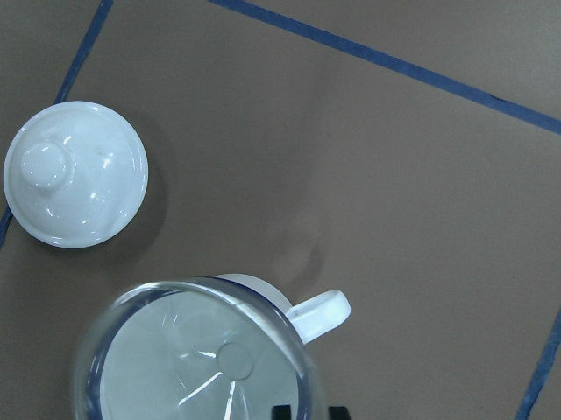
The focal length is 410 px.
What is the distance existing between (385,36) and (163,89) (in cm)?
17.0

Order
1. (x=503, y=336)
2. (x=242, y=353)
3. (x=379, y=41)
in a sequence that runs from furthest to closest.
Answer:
(x=379, y=41) > (x=503, y=336) > (x=242, y=353)

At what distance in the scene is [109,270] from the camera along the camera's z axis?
303 mm

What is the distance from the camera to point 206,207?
301 millimetres

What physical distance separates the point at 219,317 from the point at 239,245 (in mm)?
100

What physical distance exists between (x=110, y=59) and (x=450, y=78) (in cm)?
25.6

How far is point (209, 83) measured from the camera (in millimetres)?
307

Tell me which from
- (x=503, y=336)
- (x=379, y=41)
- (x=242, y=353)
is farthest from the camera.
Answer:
(x=379, y=41)

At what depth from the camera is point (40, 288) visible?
30.5cm

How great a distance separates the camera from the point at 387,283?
287 mm

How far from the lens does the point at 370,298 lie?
0.287 meters

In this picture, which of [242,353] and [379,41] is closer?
[242,353]

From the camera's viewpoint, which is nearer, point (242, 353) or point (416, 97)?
point (242, 353)

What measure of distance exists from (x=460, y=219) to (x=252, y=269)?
5.95 inches

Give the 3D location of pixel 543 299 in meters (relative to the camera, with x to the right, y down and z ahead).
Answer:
(0.179, 0.060, 0.278)

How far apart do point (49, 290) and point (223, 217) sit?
14.2 cm

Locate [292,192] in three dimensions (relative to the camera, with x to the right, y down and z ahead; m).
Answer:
(0.008, -0.015, 0.296)

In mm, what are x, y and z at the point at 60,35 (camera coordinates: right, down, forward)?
(-174, -140, 320)

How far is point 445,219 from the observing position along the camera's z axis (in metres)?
0.287

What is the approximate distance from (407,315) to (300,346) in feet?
0.406

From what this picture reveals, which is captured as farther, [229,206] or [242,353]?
[229,206]

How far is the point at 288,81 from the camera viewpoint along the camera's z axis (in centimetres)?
30.2

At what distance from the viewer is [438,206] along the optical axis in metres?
0.288
